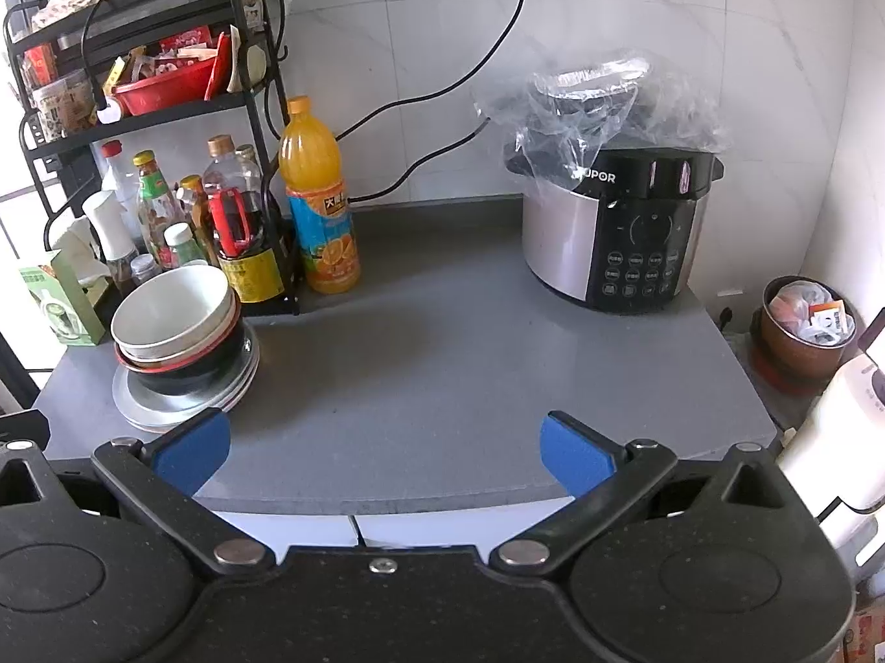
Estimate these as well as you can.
Could you tell me the width of the orange juice bottle (centimetres)? A rough figure will do. Digits only.
8
